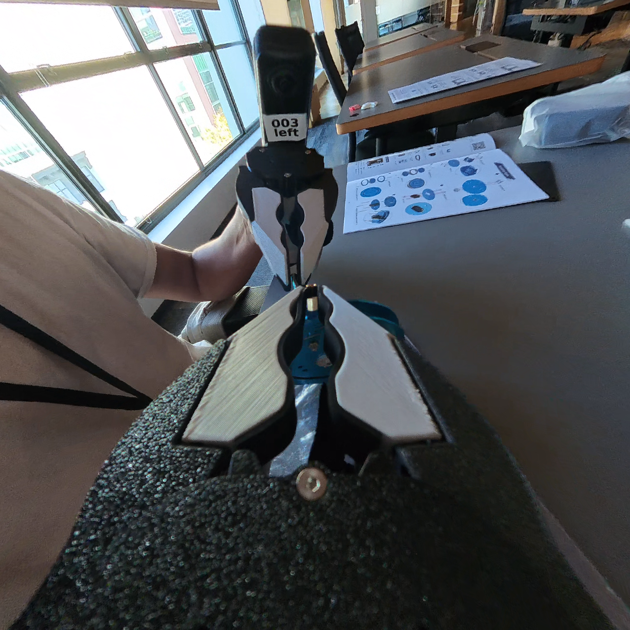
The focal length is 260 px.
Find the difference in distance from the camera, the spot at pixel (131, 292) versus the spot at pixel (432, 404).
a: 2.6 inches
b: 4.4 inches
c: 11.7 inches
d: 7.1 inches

c

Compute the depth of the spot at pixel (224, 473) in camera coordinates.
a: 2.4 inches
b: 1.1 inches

a

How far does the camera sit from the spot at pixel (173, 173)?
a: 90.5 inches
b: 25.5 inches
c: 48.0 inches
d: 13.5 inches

a

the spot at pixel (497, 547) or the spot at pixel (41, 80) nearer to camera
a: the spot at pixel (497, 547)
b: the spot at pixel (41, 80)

a

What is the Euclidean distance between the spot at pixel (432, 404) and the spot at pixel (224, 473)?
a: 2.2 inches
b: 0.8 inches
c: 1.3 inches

a

